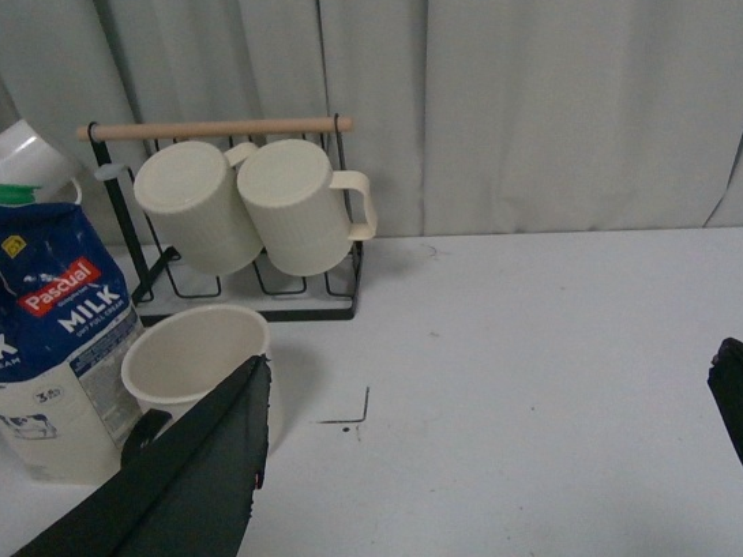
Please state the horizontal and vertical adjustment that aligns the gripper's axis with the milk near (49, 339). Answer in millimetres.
left 226 mm / down 139 mm

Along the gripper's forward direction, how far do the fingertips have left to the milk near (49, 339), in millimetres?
164 mm

